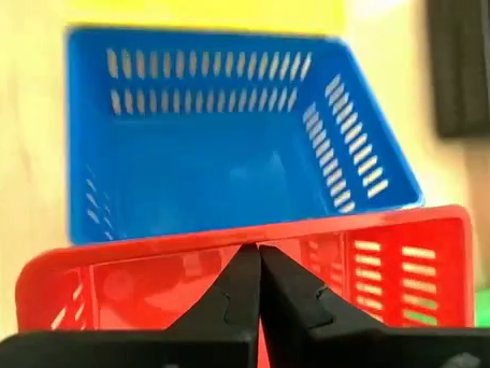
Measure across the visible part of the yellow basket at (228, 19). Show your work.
True span ≈ 13.6 cm
Edges: (69, 17), (344, 17)
Span in the image = 344 - 69 = 275 px
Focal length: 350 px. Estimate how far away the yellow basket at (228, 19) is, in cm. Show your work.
Distance = focal length · true span / span in the image = 350 · 13.6 / 275 = 17.3 cm
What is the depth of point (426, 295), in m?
0.14
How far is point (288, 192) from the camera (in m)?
0.23
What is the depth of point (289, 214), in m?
0.23
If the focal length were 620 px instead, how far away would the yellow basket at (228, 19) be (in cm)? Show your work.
Distance = focal length · true span / span in the image = 620 · 13.6 / 275 = 30.7 cm
